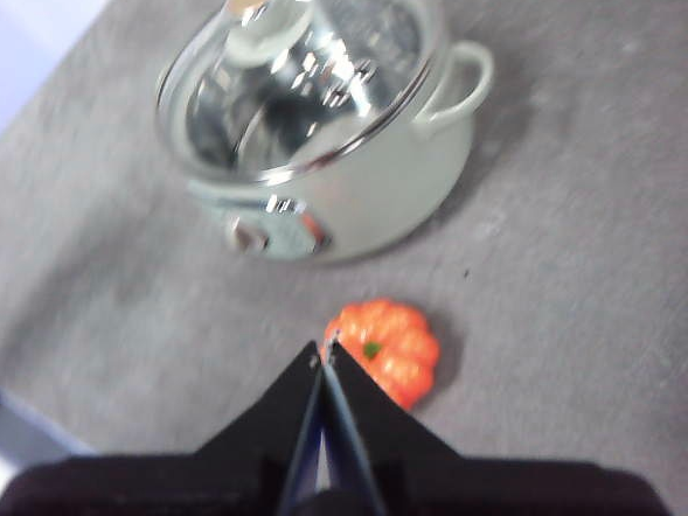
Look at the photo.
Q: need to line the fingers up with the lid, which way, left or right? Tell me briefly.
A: Easy: right.
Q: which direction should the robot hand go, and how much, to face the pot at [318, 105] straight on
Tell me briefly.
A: 4 millimetres left and 22 millimetres up.
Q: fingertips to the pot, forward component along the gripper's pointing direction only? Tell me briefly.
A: Close to 405 millimetres.
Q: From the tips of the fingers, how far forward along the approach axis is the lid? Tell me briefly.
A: About 383 millimetres.
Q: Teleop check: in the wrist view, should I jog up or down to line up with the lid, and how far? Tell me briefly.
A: A correction of 54 millimetres up.
